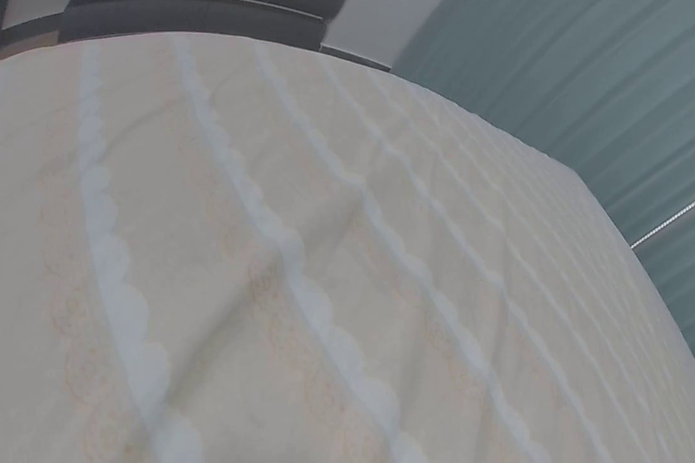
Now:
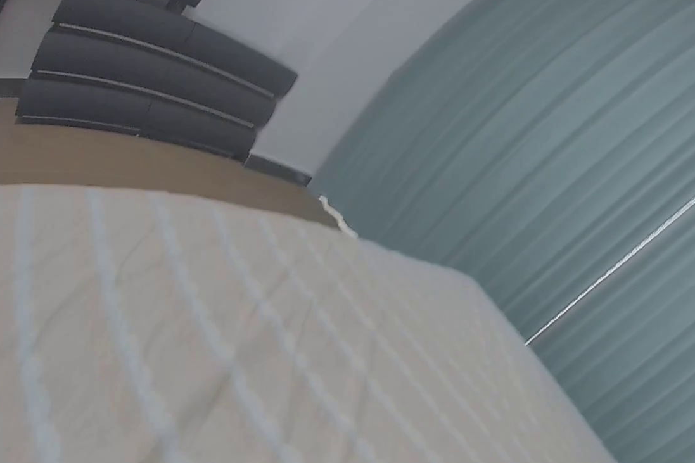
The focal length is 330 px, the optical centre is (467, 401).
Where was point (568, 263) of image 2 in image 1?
[677, 170]
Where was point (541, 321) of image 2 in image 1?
[641, 231]
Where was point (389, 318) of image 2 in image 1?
[513, 189]
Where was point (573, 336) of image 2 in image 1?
[676, 250]
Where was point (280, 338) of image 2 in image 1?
[412, 179]
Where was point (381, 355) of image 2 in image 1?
[514, 221]
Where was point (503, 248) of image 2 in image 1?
[605, 147]
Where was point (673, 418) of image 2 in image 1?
out of view
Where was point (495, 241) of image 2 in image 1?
[596, 138]
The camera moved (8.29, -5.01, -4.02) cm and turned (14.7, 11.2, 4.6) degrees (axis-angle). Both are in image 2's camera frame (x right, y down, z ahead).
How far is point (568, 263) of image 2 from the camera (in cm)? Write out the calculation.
Same point in image 1: (677, 170)
Lens distortion: too large to triangulate
Estimated depth ≈ 136.4 cm
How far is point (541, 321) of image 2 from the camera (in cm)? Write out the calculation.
Same point in image 1: (641, 231)
Lens distortion: too large to triangulate
Estimated depth ≈ 147.0 cm
